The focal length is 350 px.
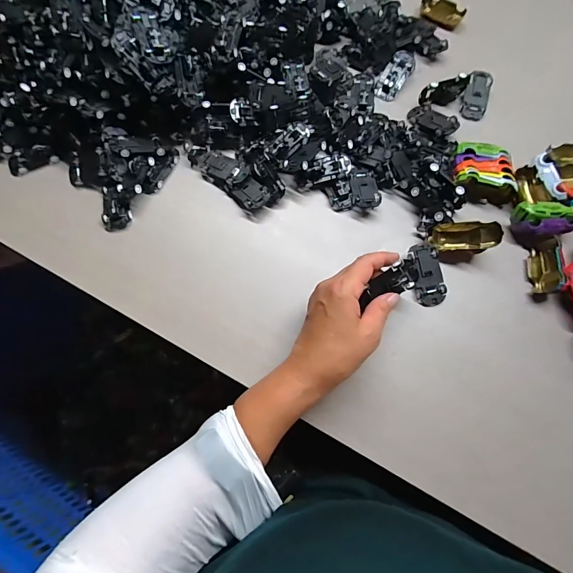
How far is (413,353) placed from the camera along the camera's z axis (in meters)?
0.356

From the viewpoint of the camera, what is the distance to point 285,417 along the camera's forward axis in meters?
0.286

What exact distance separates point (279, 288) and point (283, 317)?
0.112 feet

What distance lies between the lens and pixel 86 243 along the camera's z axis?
39.2 centimetres

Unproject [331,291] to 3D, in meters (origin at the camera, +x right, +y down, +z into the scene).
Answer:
(0.039, 0.004, 0.303)

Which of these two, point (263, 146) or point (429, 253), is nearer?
point (429, 253)

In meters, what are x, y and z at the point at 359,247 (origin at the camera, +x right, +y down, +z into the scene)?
(0.082, -0.044, 0.389)

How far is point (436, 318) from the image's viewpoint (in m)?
0.363

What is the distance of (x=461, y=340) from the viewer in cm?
35.4

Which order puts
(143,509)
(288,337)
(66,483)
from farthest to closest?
(66,483), (288,337), (143,509)

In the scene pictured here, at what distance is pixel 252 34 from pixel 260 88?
0.268 ft

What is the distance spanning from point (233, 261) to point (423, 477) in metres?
0.286

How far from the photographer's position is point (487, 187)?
0.399 m

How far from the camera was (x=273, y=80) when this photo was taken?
1.390 ft

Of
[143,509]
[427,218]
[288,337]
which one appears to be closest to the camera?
[143,509]

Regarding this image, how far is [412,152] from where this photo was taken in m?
0.421

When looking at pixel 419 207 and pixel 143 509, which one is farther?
pixel 419 207

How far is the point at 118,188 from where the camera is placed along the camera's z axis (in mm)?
396

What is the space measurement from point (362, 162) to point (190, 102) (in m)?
0.215

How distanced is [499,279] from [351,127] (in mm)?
244

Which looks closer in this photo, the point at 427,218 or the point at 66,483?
the point at 427,218

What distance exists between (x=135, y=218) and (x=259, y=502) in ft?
1.055

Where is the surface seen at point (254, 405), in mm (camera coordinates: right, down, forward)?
(-26, 98, 285)
